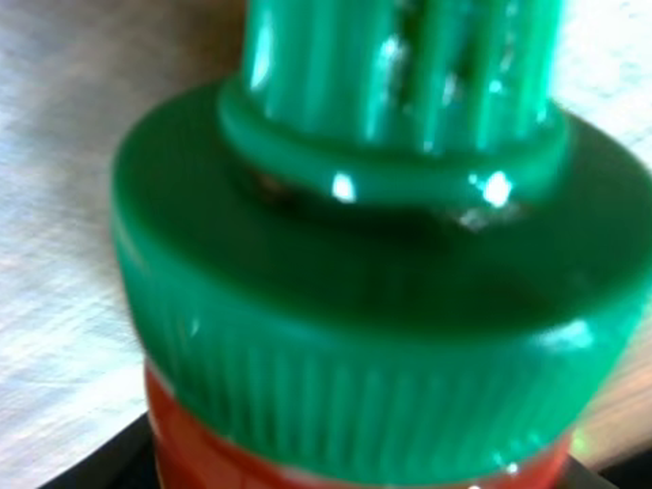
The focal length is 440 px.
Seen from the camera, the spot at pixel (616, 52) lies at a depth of 2.6 in.
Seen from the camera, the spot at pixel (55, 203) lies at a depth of 2.4 in.
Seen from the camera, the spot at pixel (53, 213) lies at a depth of 2.4 in.
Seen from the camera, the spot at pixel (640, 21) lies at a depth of 2.5 in.
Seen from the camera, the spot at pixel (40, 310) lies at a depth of 2.8 in.
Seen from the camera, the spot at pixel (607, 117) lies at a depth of 2.9 in.
